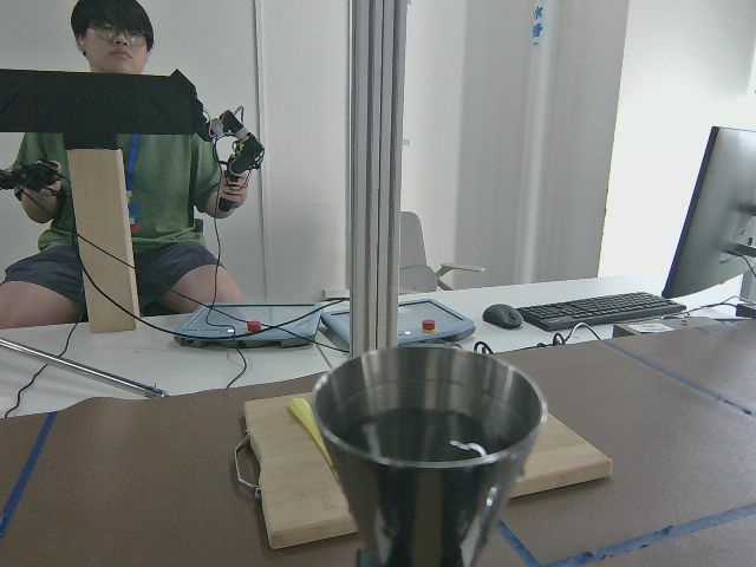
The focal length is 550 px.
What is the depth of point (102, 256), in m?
1.19
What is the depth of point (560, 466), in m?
0.53
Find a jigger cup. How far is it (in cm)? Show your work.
Position in the image: (434, 499)
Edge pixels: (331, 457), (526, 457)
Span in pixels = 526 − 331 = 195 px
Actual span ≈ 6.5 cm
Depth = focal length × actual span / span in pixels = 550 × 6.5 / 195 = 18.3 cm
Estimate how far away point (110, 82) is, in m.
1.11
